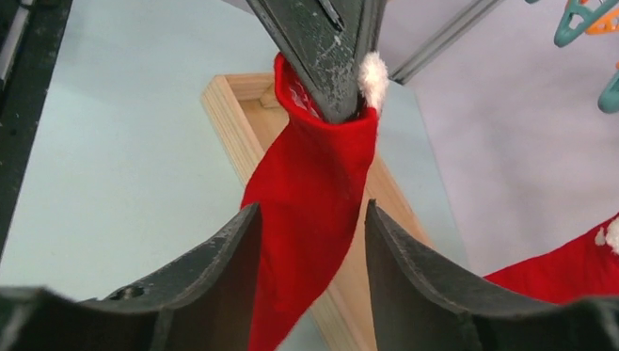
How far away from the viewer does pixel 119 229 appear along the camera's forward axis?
42.0cm

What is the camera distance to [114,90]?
0.49 metres

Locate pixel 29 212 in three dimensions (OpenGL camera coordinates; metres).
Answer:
(-0.260, -0.034, -0.379)

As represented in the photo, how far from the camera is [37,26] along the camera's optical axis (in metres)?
0.48

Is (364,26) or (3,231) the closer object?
(364,26)

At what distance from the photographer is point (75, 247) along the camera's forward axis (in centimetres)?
38.8

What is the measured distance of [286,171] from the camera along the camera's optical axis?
154 millimetres

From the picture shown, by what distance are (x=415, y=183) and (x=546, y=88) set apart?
0.931ft

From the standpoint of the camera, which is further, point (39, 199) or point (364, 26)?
point (39, 199)

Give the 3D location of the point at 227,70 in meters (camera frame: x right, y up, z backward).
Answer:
(-0.127, 0.163, -0.624)

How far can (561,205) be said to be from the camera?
64.6 centimetres

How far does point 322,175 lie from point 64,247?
33.9cm

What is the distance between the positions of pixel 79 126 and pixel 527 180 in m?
0.69

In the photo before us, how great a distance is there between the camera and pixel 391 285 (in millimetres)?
99

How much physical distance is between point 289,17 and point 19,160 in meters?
0.37

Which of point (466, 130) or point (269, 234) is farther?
point (466, 130)

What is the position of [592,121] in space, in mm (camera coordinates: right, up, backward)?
(450, 85, -630)

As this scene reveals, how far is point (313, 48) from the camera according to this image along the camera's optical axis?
149 mm

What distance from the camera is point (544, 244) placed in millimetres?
655

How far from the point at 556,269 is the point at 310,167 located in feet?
0.78

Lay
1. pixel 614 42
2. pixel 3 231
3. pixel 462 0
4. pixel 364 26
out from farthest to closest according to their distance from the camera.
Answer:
pixel 462 0
pixel 614 42
pixel 3 231
pixel 364 26

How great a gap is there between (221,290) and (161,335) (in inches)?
1.27

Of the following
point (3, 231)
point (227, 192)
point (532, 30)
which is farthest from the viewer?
point (532, 30)
